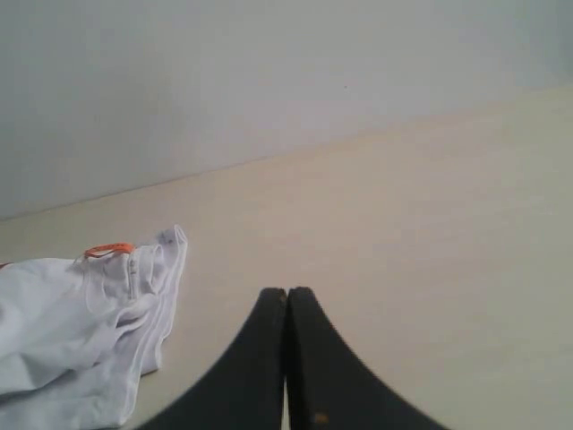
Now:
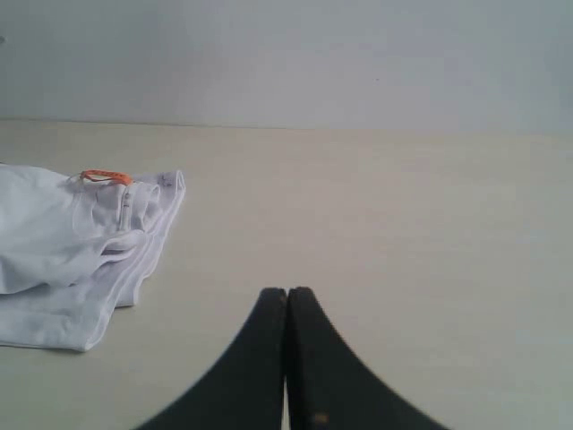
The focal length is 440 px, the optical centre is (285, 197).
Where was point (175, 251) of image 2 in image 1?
[189, 304]
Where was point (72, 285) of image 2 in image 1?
[95, 364]
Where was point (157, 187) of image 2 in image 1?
[159, 247]
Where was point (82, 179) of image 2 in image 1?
[87, 258]
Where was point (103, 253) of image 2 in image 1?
[118, 326]
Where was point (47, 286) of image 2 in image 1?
[72, 371]
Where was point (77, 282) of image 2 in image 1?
[100, 360]
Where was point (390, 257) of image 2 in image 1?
[397, 255]
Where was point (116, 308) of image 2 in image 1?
[142, 376]
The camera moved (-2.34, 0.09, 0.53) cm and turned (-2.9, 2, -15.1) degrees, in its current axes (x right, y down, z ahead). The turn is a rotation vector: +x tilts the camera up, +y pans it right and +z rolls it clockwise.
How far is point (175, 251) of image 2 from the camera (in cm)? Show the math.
Same point in image 1: (189, 304)
Lens distortion: small
With the camera's turn undone = (189, 304) rotated by (2.9, -2, 15.1) degrees = (152, 251)
Disparity in x = 152 - 175 = -23 px
Pixels from centre = 152 - 285 = -133 px
Depth = (focal length · move right - pixels from centre · move ahead) / disparity = (440 · (-2.34) - (-133) · 0.53) / (-23) = (-1029.6 - (-70.49)) / (-23) = -959.11 / (-23) = 41.7 cm
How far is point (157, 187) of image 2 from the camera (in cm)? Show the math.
Same point in image 1: (159, 247)
Lens distortion: small
With the camera's turn undone = (159, 247) rotated by (2.9, -2, 15.1) degrees = (137, 188)
Disparity in x = 137 - 157 = -20 px
Pixels from centre = 137 - 285 = -148 px
Depth = (focal length · move right - pixels from centre · move ahead) / disparity = (440 · (-2.34) - (-148) · 0.53) / (-20) = (-1029.6 - (-78.44)) / (-20) = -951.16 / (-20) = 47.6 cm
